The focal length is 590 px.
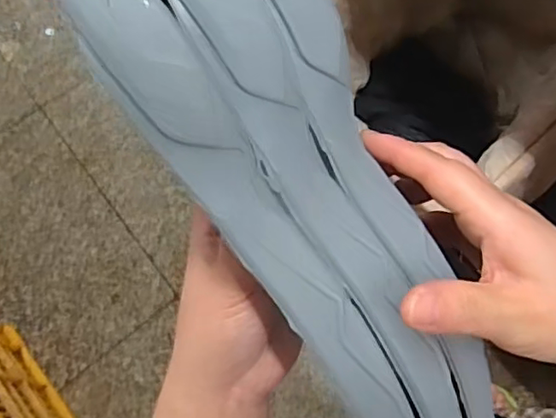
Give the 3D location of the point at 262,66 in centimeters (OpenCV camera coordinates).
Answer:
(-0.6, -5.9, 23.9)

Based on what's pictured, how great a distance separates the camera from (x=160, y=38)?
0.722 ft

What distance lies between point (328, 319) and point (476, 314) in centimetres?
5.8

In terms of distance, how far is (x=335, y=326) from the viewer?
0.246 metres

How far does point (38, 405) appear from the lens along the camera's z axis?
4.110 feet

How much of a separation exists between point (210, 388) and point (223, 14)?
0.595 ft

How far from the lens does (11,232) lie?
1493mm

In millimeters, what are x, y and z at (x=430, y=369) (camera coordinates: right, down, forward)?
(66, 66, 259)

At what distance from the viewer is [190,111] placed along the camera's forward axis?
0.227 metres

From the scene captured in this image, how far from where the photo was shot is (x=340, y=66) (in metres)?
0.261

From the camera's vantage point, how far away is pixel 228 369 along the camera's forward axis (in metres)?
0.311

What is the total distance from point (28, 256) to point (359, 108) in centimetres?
81.7

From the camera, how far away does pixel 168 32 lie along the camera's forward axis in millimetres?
221

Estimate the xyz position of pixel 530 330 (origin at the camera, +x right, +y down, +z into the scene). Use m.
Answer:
(0.102, 0.048, 0.238)

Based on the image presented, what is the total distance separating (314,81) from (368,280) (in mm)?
88

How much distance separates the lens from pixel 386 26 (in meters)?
1.215
